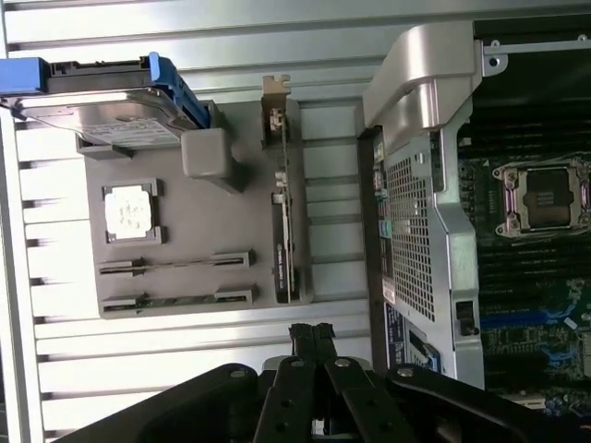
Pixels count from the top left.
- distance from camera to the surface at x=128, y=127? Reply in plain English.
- As far as I can tell, the surface at x=128, y=127 is 27.6 centimetres from the camera.
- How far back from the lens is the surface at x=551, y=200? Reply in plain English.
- The camera sees the surface at x=551, y=200 at a depth of 35.6 centimetres.
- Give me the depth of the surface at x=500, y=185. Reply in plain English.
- Along the camera's viewing axis, the surface at x=500, y=185 is 35.8 centimetres out.
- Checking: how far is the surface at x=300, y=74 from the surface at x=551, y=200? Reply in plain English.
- The distance of the surface at x=300, y=74 from the surface at x=551, y=200 is about 28.2 centimetres.
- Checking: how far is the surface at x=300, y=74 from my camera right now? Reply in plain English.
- From the viewpoint of this photo, the surface at x=300, y=74 is 37.3 centimetres away.
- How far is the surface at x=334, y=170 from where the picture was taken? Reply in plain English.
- Looking through the camera, the surface at x=334, y=170 is about 37.6 centimetres away.
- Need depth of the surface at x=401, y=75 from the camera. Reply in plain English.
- Measured from the camera, the surface at x=401, y=75 is 21.7 centimetres away.
